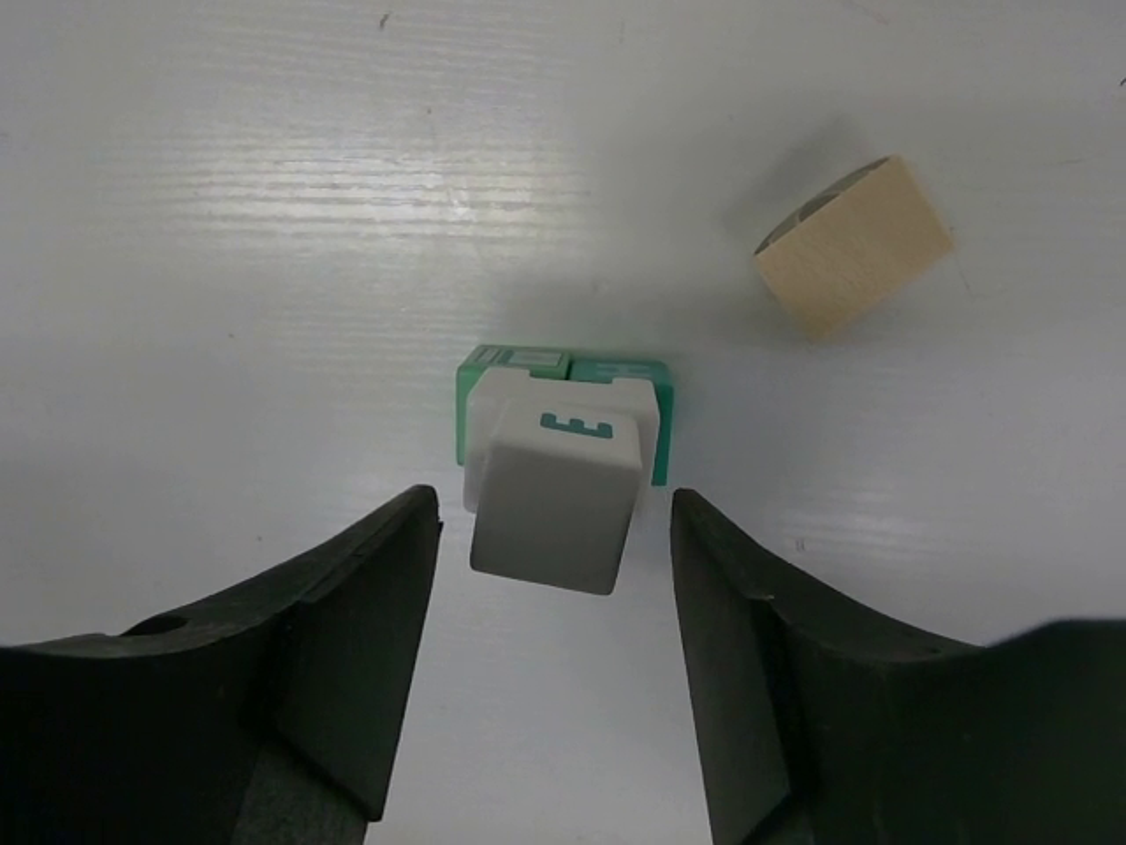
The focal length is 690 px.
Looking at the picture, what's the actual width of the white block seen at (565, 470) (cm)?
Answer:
About 2.9cm
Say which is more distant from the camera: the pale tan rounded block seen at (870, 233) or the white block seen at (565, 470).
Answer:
The pale tan rounded block
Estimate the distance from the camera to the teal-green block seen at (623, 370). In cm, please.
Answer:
About 20.1cm
